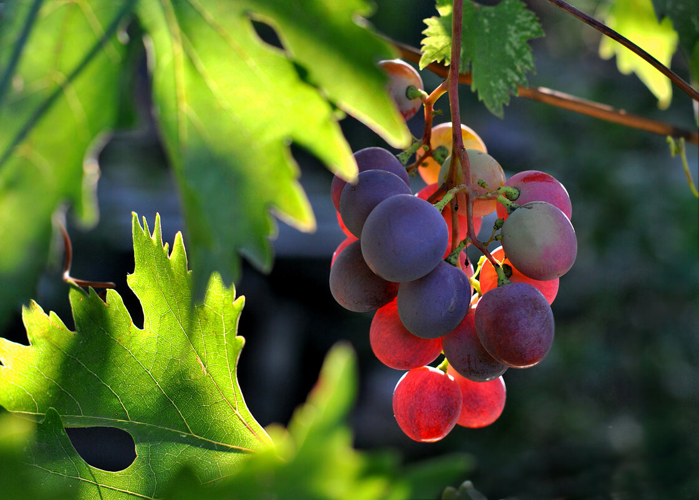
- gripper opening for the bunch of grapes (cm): 5.9
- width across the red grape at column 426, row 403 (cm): 1.7
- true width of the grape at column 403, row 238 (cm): 1.9
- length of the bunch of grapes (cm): 8.6
